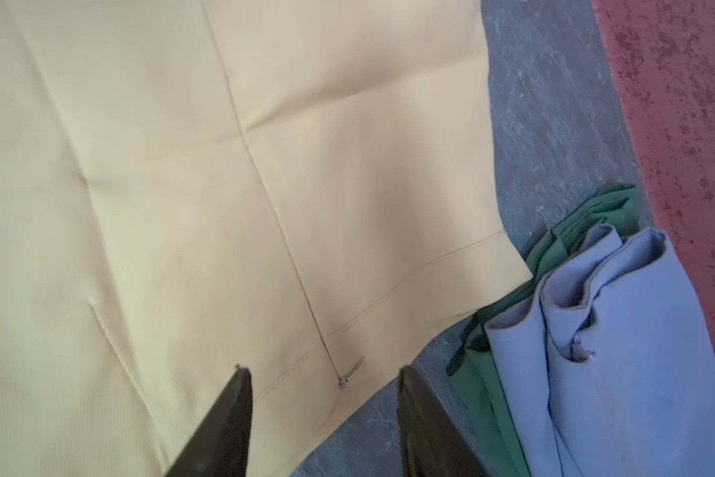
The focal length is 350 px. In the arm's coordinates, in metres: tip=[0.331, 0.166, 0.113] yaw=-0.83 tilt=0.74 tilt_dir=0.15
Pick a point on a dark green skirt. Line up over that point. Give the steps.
Dark green skirt: pixel (493, 417)
Going straight down, the gripper lands at: (236, 320)
Offset right in the picture ≈ 0.185 m
Offset up in the picture ≈ -0.076 m
Picture right, in the arm's axes = (cos(yaw), sin(yaw)) = (cos(-0.83), sin(-0.83)) = (0.675, -0.738)
Picture up, in the arm's axes = (-sin(yaw), cos(yaw)) = (0.738, 0.675)
Move = offset right × picture right + offset up × picture up = 0.185 × (0.675, -0.738) + (-0.076) × (0.738, 0.675) = (0.069, -0.188) m
Target = tip + move = (0.331, 0.166) + (0.069, -0.188) = (0.400, -0.022) m
Distance to move = √(0.069² + (-0.188)²) = 0.200 m
Already lined up (within 0.02 m)? 0.200 ≥ 0.02, so no
